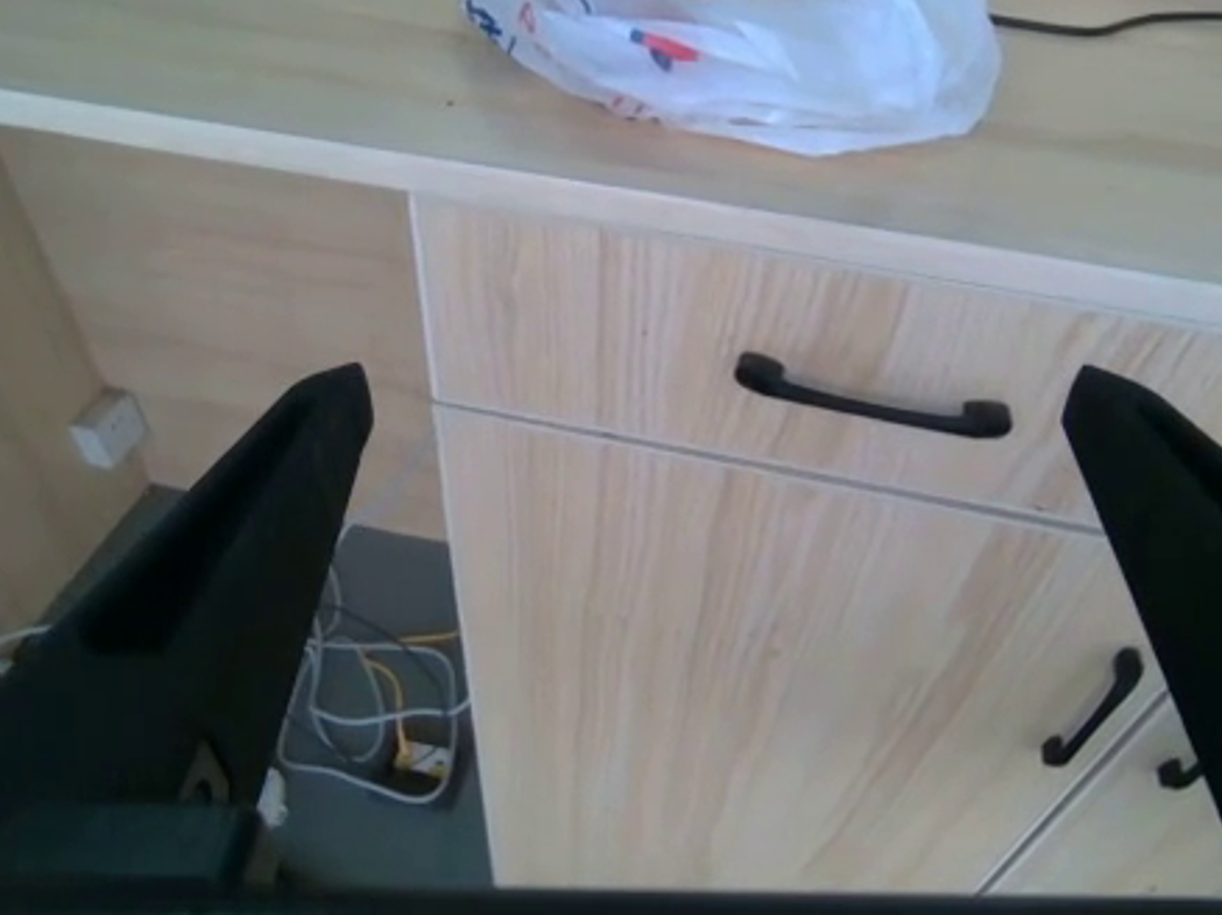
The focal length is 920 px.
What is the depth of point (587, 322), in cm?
44.2
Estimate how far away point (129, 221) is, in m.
1.06
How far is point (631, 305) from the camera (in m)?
0.43
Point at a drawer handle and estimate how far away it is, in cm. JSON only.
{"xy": [983, 422], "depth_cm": 42.2}
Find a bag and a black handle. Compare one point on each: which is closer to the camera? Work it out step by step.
Bag: at (835, 54), depth ≈ 34.8 cm
Black handle: at (1125, 665), depth ≈ 52.9 cm
Comparison: 34.8 < 52.9
Answer: bag
